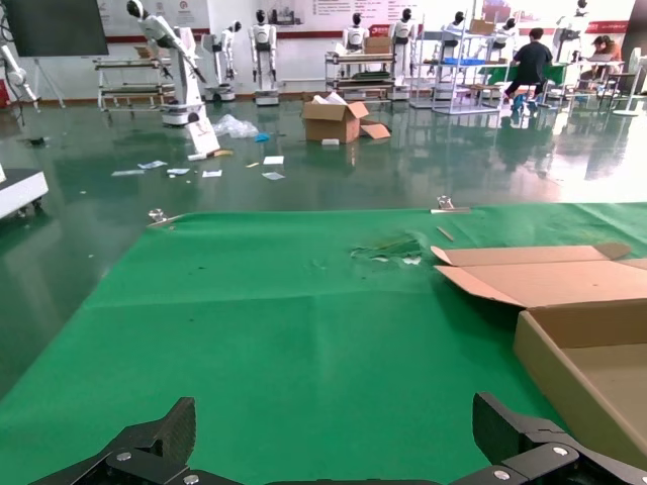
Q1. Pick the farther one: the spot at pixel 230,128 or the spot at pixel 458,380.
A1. spot at pixel 230,128

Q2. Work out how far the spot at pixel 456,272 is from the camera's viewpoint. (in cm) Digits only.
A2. 57

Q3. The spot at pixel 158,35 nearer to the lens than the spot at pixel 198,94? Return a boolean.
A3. True

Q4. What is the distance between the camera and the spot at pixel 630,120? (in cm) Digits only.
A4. 454

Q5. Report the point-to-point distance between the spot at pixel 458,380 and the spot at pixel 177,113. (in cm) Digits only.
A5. 477

